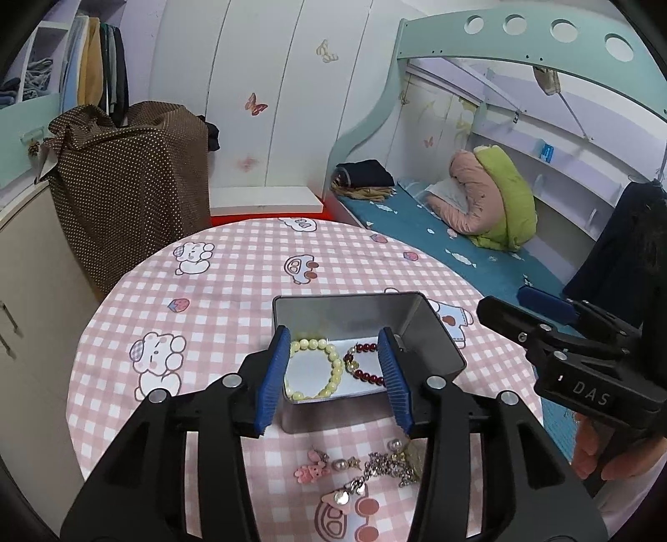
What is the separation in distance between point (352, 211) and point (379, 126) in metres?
0.646

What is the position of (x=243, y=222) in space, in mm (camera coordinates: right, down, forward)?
(-156, -78, 420)

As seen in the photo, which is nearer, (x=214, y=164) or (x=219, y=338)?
(x=219, y=338)

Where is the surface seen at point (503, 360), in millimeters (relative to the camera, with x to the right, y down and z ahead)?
(223, 121, 266)

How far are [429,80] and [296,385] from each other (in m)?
1.853

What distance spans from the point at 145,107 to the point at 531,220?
6.876 feet

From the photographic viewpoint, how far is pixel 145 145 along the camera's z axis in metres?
0.486

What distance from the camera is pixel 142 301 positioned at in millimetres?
239

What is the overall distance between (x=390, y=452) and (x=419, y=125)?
1.835m

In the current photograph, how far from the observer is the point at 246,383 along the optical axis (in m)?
0.077

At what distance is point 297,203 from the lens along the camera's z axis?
1309mm

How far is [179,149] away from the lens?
2.031ft

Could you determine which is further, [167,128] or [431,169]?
[431,169]

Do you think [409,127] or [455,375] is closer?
[455,375]

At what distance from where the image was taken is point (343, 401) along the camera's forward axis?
0.146m

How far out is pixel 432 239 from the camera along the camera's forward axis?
1178 millimetres

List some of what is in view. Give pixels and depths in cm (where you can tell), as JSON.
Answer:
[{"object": "open rectangular grey metal tin", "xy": [433, 333], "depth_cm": 21.9}, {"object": "pale yellow bead bracelet", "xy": [333, 367]}]

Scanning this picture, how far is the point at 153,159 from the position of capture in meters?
0.514
